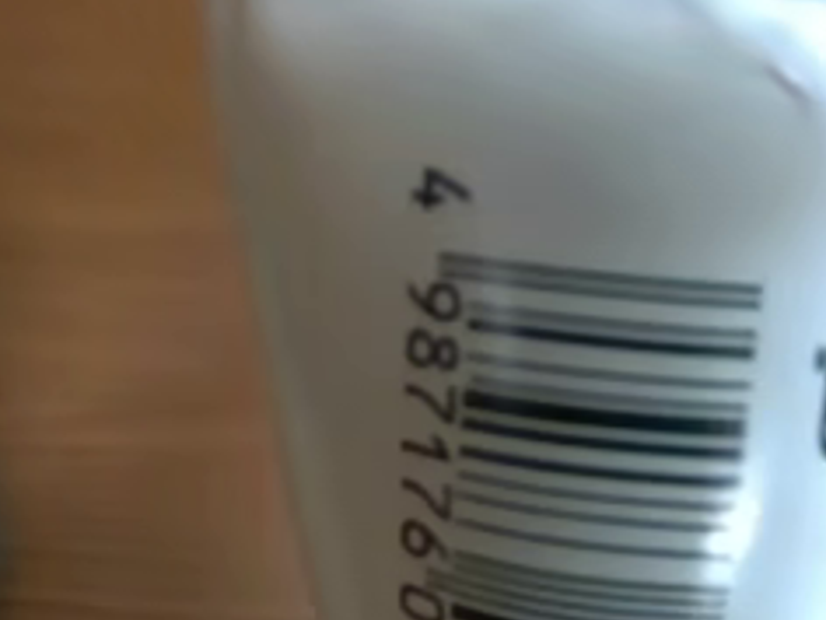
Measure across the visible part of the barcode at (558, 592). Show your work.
Actual span ~ 1.5 cm
Endpoints: (433, 579), (722, 610)
Apparent span = sqrt((722 - 433)**2 + (610 - 579)**2) = 291 px
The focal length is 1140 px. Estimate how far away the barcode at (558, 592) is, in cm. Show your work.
Depth = focal length * actual span / apparent span = 1140 * 1.5 / 291 = 5.9 cm
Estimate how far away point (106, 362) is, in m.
0.486
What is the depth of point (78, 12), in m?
0.526
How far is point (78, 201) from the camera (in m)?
0.503
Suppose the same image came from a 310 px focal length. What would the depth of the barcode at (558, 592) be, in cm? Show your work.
Depth = focal length * actual span / apparent span = 310 * 1.5 / 291 = 1.6 cm
